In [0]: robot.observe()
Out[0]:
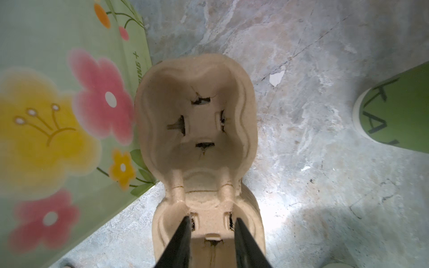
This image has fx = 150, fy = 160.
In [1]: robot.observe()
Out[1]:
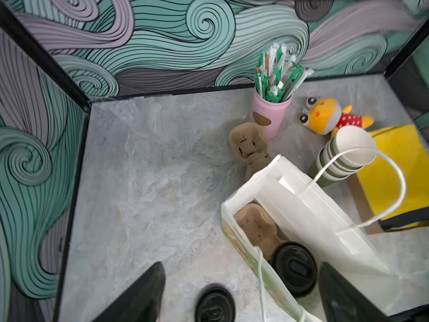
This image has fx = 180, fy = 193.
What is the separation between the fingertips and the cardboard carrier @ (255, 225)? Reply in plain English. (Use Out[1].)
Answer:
The distance from the fingertips to the cardboard carrier @ (255, 225) is 37.6 cm.
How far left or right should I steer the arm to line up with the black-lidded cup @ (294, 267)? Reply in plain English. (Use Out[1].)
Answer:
The left/right gap between the gripper fingers and the black-lidded cup @ (294, 267) measures 10.1 cm right.
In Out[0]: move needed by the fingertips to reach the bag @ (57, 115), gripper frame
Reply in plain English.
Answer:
Expressed in the hand's own frame, the displacement to the bag @ (57, 115) is 8.0 cm left, 6.2 cm up and 1.6 cm forward.
